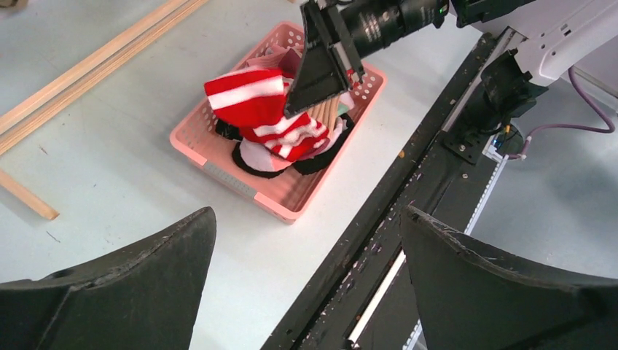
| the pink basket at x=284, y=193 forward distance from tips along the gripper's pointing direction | 21 cm |
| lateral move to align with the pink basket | 4 cm to the left |
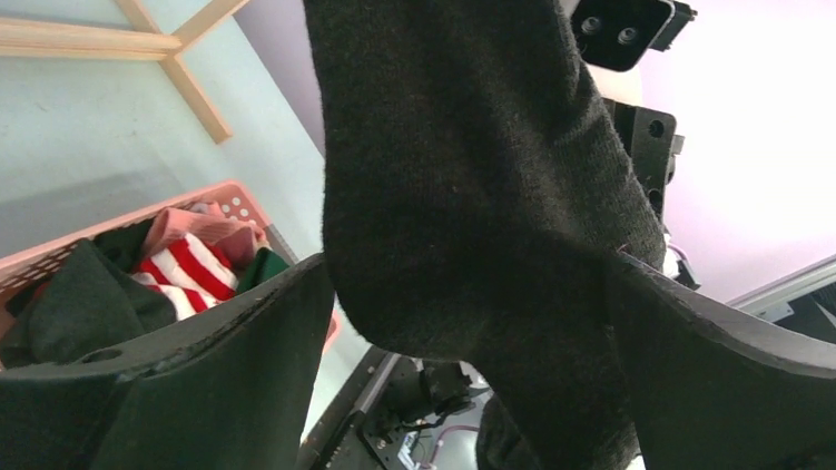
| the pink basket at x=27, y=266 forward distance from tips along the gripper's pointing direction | 9 cm |
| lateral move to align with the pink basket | 29 cm to the left |
